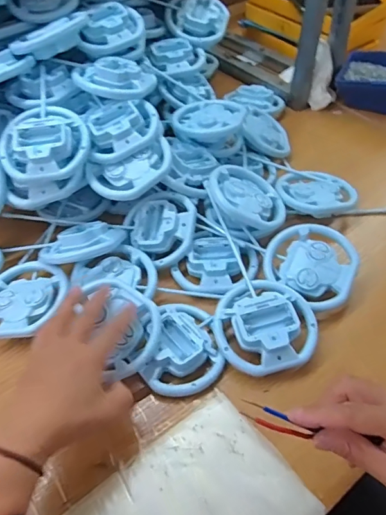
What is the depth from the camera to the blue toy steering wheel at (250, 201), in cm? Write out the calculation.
Edge pixels: (218, 166), (274, 231)
True span across the line of sight ≈ 10.9 cm
Span in the image = √((274 - 218)² + (231 - 166)²) = 86 px
Focal length ≈ 440 px
Depth = focal length · true span / span in the image = 440 · 10.9 / 86 = 55.8 cm
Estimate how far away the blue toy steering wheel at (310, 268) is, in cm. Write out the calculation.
Edge pixels: (271, 240), (349, 296)
True span across the line of sight ≈ 11.3 cm
Span in the image = √((349 - 271)² + (296 - 240)²) = 96 px
Depth = focal length · true span / span in the image = 440 · 11.3 / 96 = 51.8 cm
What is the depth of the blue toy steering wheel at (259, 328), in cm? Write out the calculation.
Edge pixels: (213, 328), (318, 328)
True span across the line of sight ≈ 11.1 cm
Span in the image = 318 - 213 = 105 px
Depth = focal length · true span / span in the image = 440 · 11.1 / 105 = 46.5 cm
